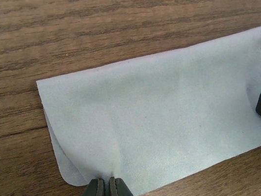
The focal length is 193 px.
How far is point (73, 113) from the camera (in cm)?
9.8
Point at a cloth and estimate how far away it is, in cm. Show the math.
Pixel: (158, 118)
Edges: (149, 55), (178, 179)
Apparent size = sqrt((178 - 149)^2 + (179 - 55)^2) = 127 px
Actual size: about 7.1 cm
Depth = focal length * actual size / apparent size = 193 * 7.1 / 127 = 10.8 cm
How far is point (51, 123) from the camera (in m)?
0.10
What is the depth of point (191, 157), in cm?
10.9
